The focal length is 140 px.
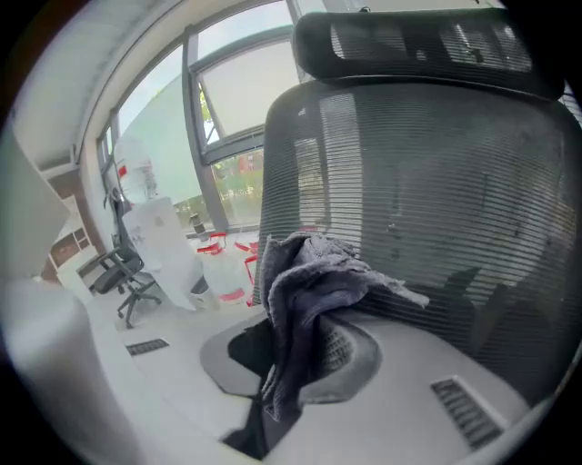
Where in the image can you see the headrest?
(428, 41)

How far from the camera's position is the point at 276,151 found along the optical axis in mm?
183

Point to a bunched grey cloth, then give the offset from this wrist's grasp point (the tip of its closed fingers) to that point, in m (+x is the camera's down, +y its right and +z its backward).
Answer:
(313, 291), offset (-0.016, 0.019, 0.023)

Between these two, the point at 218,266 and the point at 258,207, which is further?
the point at 258,207

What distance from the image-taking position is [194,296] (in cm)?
88.3

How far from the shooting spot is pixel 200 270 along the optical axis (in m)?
1.033

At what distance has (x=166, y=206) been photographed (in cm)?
75.6

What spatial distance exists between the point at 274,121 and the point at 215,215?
117.8 centimetres

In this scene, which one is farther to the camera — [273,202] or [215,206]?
[215,206]

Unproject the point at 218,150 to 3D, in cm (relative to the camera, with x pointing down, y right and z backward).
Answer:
(-63.8, -57.8, -88.8)

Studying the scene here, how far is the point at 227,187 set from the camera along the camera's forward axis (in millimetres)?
1118

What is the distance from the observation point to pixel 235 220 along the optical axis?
50.37 inches

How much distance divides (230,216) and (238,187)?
0.311m

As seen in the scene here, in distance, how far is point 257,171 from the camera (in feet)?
3.366

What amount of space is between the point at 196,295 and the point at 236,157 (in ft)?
3.672

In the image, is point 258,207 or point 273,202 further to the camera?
point 258,207

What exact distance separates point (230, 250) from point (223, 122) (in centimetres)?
107.1

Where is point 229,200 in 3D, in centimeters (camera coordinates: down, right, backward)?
(-30.4, -59.1, -117.9)

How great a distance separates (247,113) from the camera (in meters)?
0.863
